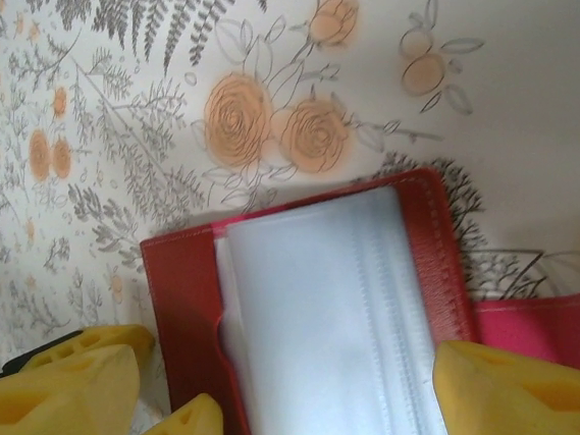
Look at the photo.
1. What distance is the spot at (5, 320) from the camera at?
390 mm
2. hey which is further back, the spot at (315, 76) or the spot at (28, 102)
The spot at (28, 102)
3. Checking: how far is the spot at (308, 94) from the spot at (28, 102)?
272 mm
